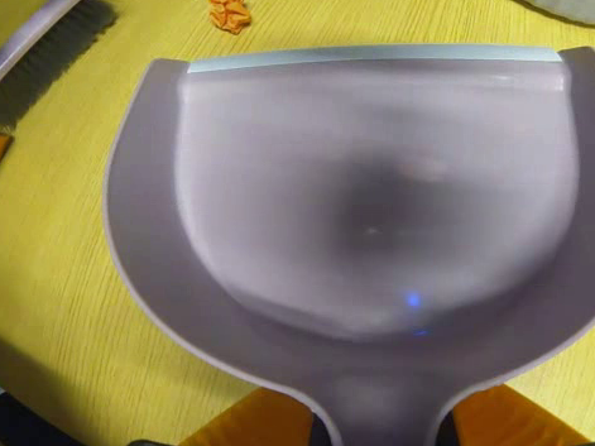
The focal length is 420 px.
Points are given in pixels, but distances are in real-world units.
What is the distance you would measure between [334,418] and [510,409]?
5.0 cm

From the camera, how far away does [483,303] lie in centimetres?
13.6

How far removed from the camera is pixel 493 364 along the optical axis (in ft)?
0.343

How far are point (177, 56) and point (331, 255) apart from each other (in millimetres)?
204

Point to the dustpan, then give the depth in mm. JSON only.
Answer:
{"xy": [379, 187], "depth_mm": 157}

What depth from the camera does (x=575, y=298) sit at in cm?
10.3

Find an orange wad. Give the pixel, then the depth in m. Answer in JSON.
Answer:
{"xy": [229, 12], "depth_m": 0.245}

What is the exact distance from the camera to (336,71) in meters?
0.159

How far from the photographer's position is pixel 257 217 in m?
0.164

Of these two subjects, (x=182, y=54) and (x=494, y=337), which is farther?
(x=182, y=54)

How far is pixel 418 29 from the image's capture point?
0.223 m

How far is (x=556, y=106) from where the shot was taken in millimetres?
140

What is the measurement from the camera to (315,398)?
10.9cm

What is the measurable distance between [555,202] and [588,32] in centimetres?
18.6

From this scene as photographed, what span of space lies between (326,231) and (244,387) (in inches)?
3.80

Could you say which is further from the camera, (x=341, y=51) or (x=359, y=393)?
(x=341, y=51)

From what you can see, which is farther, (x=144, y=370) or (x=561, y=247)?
(x=144, y=370)

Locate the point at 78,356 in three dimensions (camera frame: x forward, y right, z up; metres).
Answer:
(0.203, -0.133, -0.091)

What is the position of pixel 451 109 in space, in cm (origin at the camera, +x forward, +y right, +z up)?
(15.0, 6.2, 5.3)
